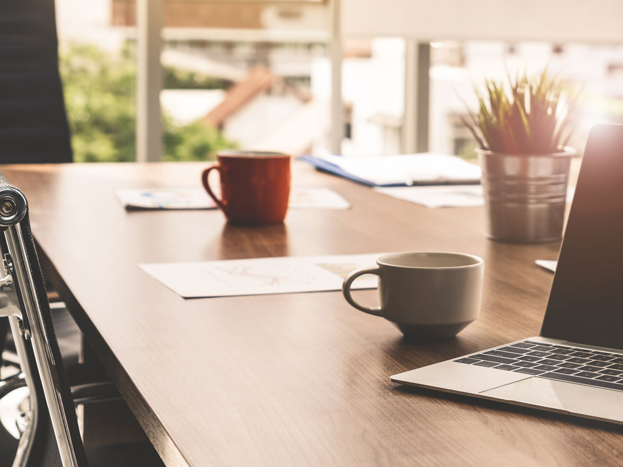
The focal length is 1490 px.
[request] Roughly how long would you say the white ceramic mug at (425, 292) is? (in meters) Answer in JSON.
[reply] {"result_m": 0.12}
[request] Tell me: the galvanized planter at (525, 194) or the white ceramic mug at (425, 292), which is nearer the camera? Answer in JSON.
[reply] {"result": "white ceramic mug"}
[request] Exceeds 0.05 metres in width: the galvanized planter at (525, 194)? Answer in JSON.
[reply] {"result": true}
